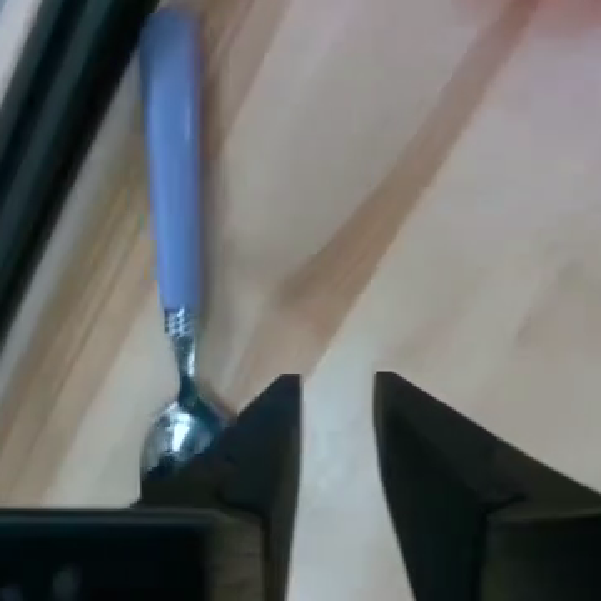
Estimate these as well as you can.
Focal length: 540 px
Straight-line range from the fingertips to the spoon: 8 cm.
